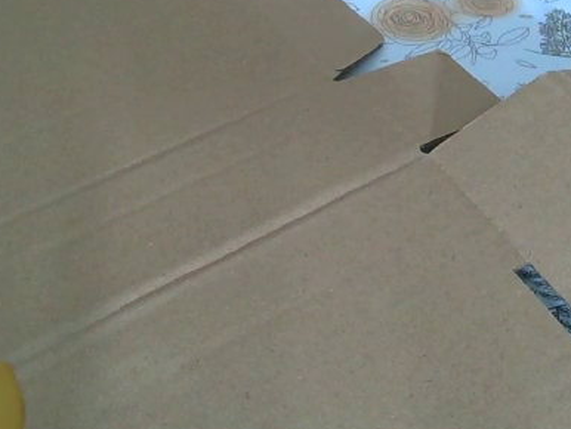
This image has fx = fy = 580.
Question: farther from camera: the surface at (352, 306) than the surface at (43, 159)? Reply YES or NO.
Answer: NO

Question: Estimate depth: the paper box @ (194, 256).
Answer: 7.4 in

Question: Give me the range from the camera to the surface at (161, 2).
Answer: 10.9 in

Question: Is the surface at (558, 380) more in the foreground than the surface at (422, 133)? Reply YES or NO.
Answer: YES

Question: Camera-to-surface at (122, 117) range?
Answer: 9.1 in

Question: Give me the range from the camera to the surface at (85, 403).
Answer: 6.6 in

Question: What distance separates the surface at (352, 306) from the surface at (43, 159)?
Answer: 5.2 in

